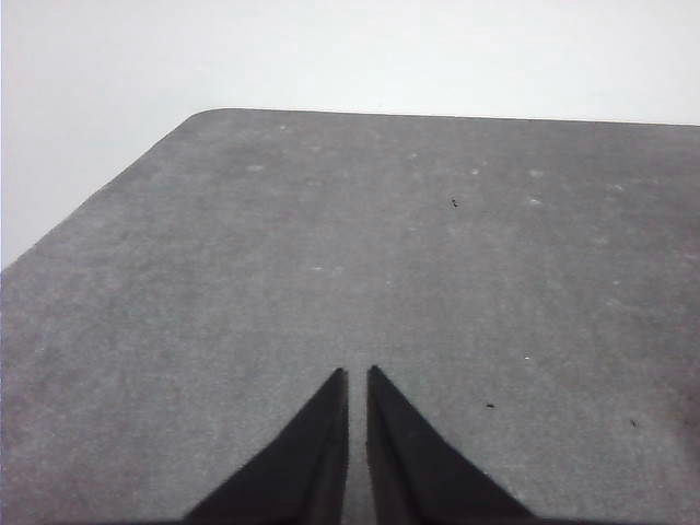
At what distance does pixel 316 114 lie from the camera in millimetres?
707

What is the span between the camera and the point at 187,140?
0.616 metres

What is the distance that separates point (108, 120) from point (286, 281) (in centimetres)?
52.4

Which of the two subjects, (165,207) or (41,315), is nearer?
(41,315)

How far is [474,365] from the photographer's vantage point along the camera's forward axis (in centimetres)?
29.3

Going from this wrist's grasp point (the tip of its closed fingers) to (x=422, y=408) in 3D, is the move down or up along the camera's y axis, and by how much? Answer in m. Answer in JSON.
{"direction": "down", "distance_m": 0.048}

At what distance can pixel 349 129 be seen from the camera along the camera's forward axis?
2.169 ft

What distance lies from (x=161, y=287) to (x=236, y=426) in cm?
14.2

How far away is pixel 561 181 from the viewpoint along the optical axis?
52.5 cm

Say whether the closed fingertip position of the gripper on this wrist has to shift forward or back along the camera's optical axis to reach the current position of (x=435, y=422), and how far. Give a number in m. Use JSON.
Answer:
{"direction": "forward", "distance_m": 0.134}

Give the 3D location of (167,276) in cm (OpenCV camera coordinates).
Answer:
(-13.9, 0.9, 36.3)

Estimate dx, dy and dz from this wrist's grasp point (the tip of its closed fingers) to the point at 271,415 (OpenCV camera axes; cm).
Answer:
(-4.6, 4.9, 13.6)

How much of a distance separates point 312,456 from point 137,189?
467 mm

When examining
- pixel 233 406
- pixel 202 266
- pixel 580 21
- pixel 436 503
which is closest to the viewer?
pixel 436 503

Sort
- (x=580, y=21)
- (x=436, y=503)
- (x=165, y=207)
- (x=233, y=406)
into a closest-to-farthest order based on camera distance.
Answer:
(x=436, y=503) < (x=233, y=406) < (x=165, y=207) < (x=580, y=21)

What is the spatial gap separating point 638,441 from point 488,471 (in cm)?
8.2

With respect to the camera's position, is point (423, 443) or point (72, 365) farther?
point (72, 365)

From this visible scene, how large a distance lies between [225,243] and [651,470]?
0.320 m

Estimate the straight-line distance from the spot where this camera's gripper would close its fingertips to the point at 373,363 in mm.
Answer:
171

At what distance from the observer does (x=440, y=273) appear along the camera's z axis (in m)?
0.373

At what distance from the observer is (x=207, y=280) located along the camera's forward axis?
0.360 metres

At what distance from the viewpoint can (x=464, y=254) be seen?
0.397 m

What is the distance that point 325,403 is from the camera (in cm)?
10.2

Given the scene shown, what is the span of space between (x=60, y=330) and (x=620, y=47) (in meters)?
0.704

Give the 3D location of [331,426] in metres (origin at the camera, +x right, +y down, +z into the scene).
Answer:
(-0.005, 0.030, 0.092)

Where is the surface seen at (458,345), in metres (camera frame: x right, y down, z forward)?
(0.062, 0.051, 0.307)

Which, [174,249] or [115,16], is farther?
[115,16]
